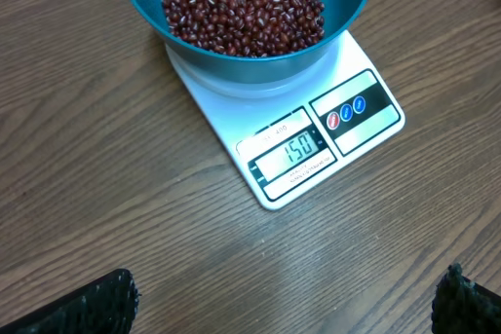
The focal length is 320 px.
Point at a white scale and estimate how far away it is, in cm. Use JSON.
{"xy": [297, 125], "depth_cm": 26.7}
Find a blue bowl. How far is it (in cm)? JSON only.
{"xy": [242, 69], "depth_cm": 20.3}
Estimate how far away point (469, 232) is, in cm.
28.3
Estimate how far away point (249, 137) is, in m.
0.259
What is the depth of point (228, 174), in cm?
27.2
